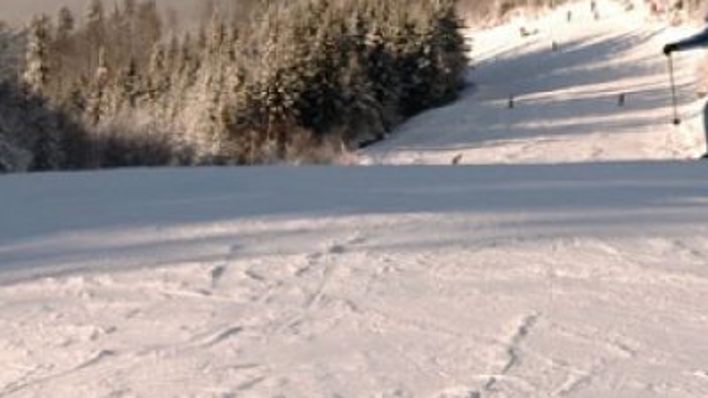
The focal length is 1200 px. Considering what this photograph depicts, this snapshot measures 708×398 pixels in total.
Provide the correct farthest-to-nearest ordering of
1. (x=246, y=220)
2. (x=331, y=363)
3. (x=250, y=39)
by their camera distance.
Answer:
(x=250, y=39)
(x=246, y=220)
(x=331, y=363)

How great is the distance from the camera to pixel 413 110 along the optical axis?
2761 inches

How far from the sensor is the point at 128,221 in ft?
25.9

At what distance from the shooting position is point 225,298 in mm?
5467

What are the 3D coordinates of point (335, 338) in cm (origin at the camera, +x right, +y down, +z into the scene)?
(-6, 52, 468)

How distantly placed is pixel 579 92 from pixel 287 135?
1766 centimetres

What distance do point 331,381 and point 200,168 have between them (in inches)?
318

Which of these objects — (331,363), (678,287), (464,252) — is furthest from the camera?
(464,252)

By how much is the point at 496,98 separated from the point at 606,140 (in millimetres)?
19716

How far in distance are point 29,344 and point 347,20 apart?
63.7 metres

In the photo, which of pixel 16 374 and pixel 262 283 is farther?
pixel 262 283

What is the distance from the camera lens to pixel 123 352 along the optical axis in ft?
15.4

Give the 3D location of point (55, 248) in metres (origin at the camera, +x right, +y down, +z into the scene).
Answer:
(-1.63, 0.26, 7.08)

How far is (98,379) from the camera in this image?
4370 mm

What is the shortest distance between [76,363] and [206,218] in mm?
3257

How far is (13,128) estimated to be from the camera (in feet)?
199

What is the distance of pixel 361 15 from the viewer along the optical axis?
226ft

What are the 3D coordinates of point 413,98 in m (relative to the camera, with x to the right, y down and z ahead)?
(3.44, -5.86, 70.27)

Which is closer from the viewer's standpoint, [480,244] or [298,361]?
[298,361]

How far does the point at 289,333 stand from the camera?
4792 mm

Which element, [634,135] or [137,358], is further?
[634,135]

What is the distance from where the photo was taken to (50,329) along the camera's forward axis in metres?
5.15

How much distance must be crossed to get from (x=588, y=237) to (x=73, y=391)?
3140 millimetres
